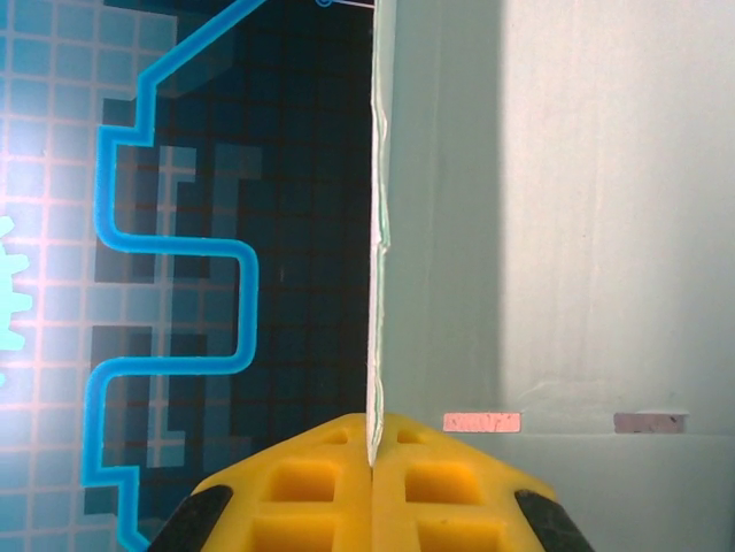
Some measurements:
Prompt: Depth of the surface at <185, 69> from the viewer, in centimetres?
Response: 43.7 centimetres

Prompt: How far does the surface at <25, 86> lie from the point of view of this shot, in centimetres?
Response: 40.8 centimetres

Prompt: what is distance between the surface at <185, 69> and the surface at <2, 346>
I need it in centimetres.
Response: 30.9 centimetres

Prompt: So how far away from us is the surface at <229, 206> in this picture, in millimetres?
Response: 443 millimetres

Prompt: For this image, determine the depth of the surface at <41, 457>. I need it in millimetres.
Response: 405 millimetres

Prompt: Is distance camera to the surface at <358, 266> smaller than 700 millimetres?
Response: Yep

